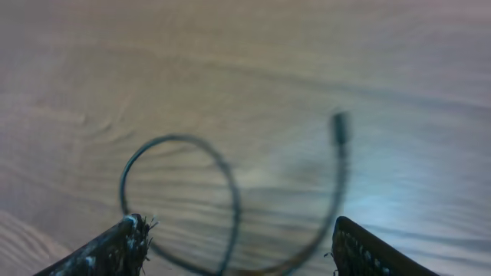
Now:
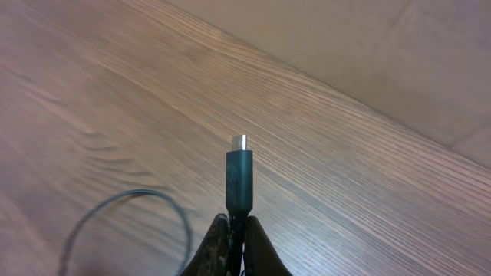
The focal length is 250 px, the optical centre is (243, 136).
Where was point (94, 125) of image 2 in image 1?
[82, 110]
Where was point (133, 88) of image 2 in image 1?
[108, 53]
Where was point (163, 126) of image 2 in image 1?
[156, 79]
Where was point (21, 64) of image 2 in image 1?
out of view
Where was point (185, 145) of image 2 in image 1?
[189, 89]
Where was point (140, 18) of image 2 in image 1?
out of view
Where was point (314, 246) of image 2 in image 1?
[407, 147]
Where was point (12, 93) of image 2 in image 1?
out of view
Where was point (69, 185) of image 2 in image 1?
[79, 184]
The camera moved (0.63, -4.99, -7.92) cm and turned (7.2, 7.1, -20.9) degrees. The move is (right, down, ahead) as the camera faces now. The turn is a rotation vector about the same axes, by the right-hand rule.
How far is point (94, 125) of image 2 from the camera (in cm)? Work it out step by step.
Match in image 1: (82, 110)
Lens distortion: small
With the camera's turn undone = (82, 110) rotated by (-7.2, -7.1, 20.9) degrees = (55, 75)
Disparity in y = 75 - 125 = -50 px
Pixels from centre = 75 - 136 = -61 px
Depth = (focal length * move down - pixels from centre * move ahead) / disparity = (250 * (-4.99) - (-61) * (-7.92)) / (-50) = (-1247.5 - 483.12) / (-50) = -1730.62 / (-50) = 34.6 cm
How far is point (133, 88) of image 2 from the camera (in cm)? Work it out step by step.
Match in image 1: (108, 53)
Lens distortion: small
With the camera's turn undone = (108, 53) rotated by (-7.2, -7.1, 20.9) degrees = (108, 33)
Disparity in y = 33 - 88 = -55 px
Pixels from centre = 33 - 136 = -103 px
Depth = (focal length * move down - pixels from centre * move ahead) / disparity = (250 * (-4.99) - (-103) * (-7.92)) / (-55) = (-1247.5 - 815.76) / (-55) = -2063.26 / (-55) = 37.5 cm
